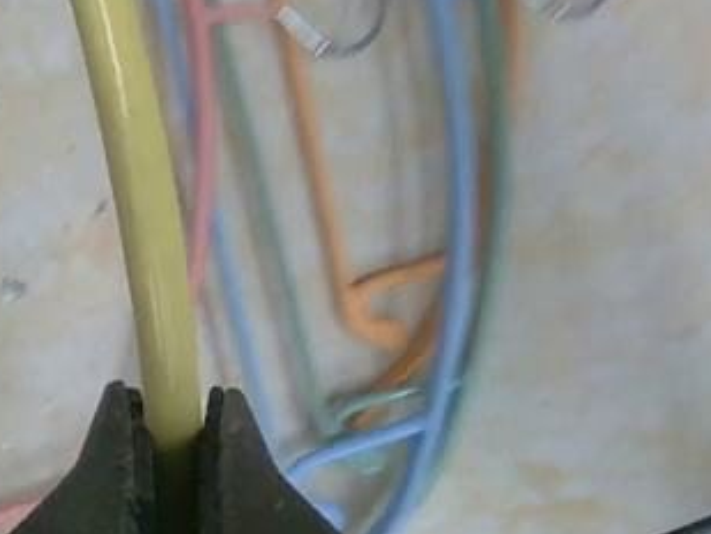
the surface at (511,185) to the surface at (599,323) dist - 7.6 cm.
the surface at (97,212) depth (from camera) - 34.5 cm.
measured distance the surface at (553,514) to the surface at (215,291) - 18.3 cm.
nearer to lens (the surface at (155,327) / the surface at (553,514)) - The surface at (155,327).
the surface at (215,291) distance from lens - 36.6 cm.
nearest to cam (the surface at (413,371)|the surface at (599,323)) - The surface at (413,371).
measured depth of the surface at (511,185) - 44.1 cm.
